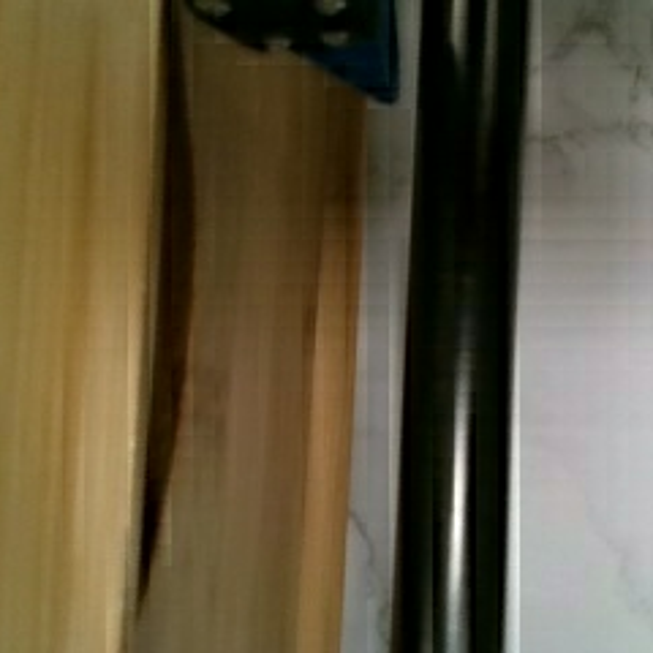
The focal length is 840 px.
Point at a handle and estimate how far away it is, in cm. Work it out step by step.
Location: (458, 341)
Edges: (405, 324), (511, 328)
Apparent span = √((511 − 405)² + (328 − 324)²) = 106 px
True span ≈ 2.0 cm
Distance = focal length × true span / apparent span = 840 × 2.0 / 106 = 15.8 cm
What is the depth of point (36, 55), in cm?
12.4
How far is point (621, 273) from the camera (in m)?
0.238
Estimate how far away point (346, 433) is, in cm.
24.2
